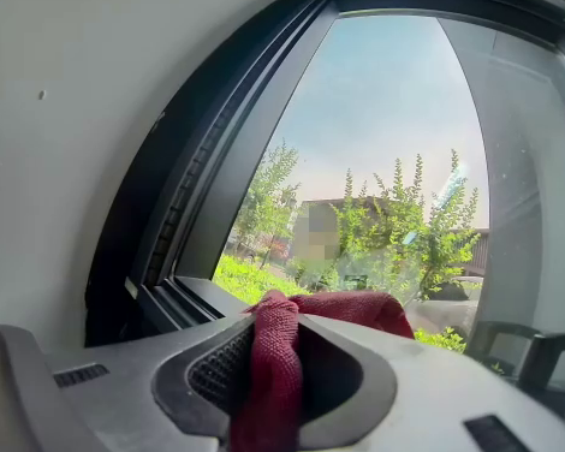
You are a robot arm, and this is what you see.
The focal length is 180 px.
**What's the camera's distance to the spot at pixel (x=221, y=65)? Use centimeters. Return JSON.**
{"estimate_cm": 17.8}

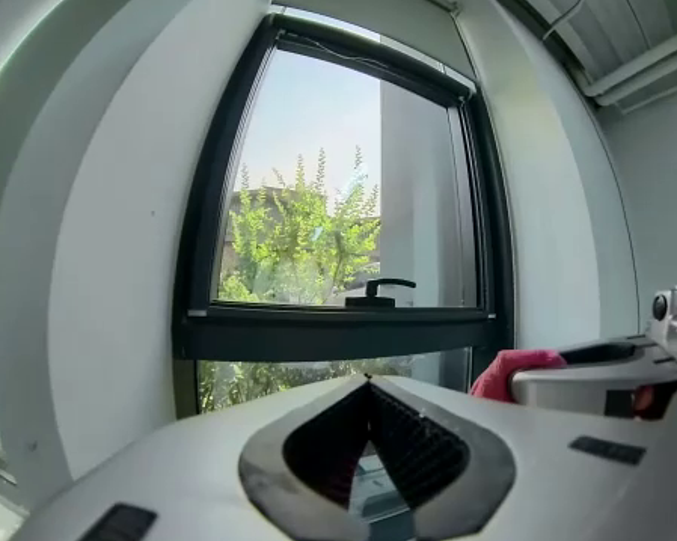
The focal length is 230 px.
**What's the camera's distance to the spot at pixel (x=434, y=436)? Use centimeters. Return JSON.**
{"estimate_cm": 6.1}

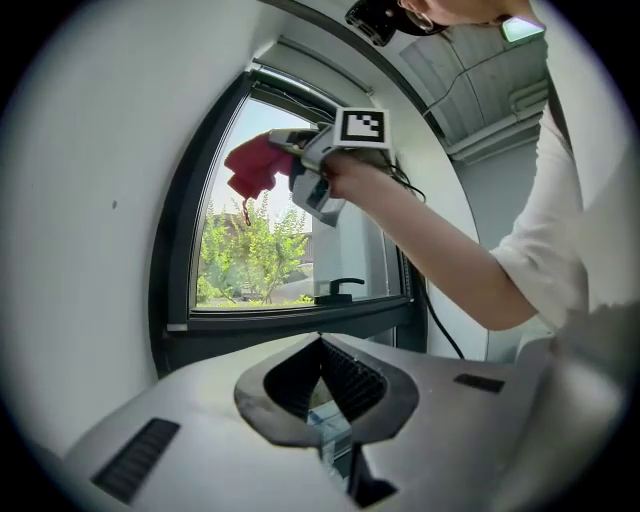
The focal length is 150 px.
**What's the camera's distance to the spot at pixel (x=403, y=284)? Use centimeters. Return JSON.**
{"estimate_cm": 54.0}

